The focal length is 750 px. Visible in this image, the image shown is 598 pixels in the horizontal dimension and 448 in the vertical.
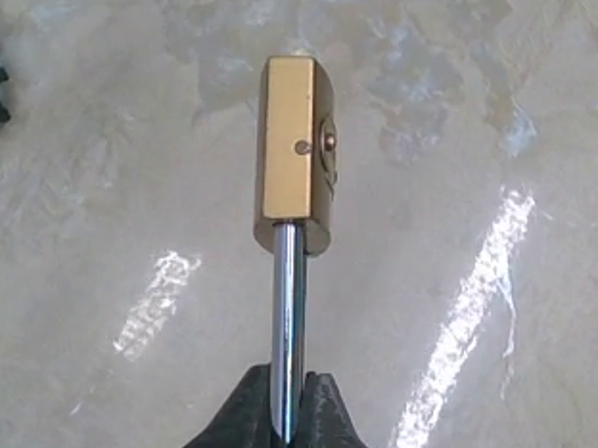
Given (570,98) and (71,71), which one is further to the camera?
(570,98)

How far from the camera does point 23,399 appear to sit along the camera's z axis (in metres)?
0.283

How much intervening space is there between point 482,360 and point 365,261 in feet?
0.214

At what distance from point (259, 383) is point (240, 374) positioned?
0.558 ft

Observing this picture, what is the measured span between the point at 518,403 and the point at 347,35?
179 mm

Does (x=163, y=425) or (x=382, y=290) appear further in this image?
(x=382, y=290)

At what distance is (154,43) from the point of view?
1.076ft

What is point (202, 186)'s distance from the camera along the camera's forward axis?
0.314 metres

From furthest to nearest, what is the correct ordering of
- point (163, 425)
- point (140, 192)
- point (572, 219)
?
point (572, 219) → point (140, 192) → point (163, 425)

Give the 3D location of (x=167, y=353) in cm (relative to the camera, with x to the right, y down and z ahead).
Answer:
(-5.1, 5.1, 29.5)

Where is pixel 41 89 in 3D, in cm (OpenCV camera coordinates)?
(-10.6, -5.5, 31.5)

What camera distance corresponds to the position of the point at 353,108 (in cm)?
33.3

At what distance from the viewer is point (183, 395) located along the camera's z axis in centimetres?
29.1

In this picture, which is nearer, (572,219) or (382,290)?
(382,290)

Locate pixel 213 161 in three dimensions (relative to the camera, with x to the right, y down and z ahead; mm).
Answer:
(-35, -26, 318)

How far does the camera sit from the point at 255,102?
0.327 m

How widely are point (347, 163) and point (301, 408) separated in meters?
0.217

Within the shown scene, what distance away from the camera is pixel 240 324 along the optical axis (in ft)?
0.989

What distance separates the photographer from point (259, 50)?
334 millimetres

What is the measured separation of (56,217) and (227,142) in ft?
0.248

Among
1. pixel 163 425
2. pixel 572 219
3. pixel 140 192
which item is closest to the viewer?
pixel 163 425

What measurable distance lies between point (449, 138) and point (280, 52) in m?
0.084

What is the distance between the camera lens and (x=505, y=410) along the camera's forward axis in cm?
30.7
